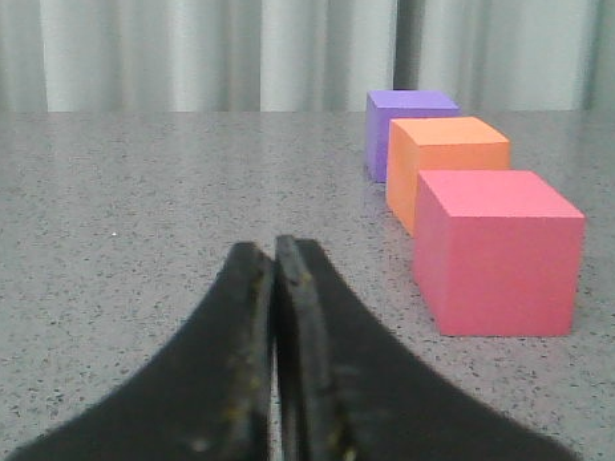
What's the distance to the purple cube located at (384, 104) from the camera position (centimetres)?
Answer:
49.0
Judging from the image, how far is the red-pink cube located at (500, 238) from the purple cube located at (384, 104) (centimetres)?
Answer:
21.3
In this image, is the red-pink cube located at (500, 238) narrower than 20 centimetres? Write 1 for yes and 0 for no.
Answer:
1
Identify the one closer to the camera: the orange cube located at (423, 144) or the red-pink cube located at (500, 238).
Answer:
red-pink cube
